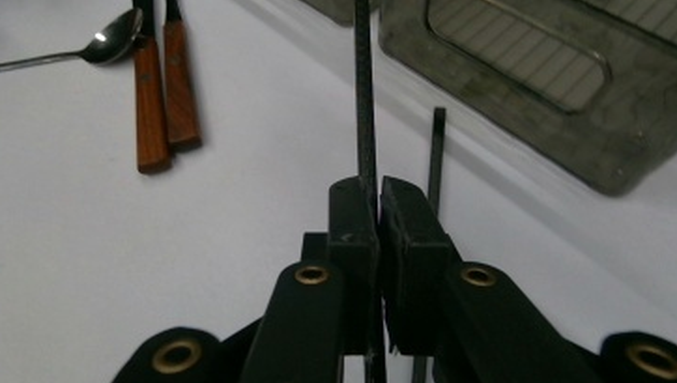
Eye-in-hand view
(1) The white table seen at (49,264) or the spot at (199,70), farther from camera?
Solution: The spot at (199,70)
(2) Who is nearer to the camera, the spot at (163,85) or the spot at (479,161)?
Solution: The spot at (479,161)
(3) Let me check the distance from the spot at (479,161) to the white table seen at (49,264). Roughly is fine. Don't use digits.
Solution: Eight inches
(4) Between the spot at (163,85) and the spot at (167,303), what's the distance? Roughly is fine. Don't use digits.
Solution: Five inches
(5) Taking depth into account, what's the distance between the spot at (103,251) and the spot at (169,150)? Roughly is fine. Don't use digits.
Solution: Two inches
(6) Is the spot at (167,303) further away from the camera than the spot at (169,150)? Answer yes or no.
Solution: No
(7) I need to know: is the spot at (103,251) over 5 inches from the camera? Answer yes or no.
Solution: Yes
